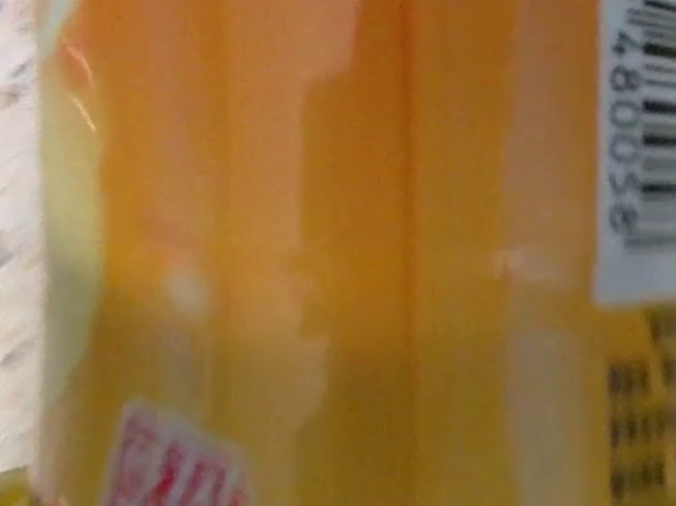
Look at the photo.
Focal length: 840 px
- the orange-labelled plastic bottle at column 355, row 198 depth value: 58 mm
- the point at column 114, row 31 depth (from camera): 62 mm
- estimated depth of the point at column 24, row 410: 116 mm
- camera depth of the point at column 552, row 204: 59 mm
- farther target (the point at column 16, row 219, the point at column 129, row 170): The point at column 16, row 219
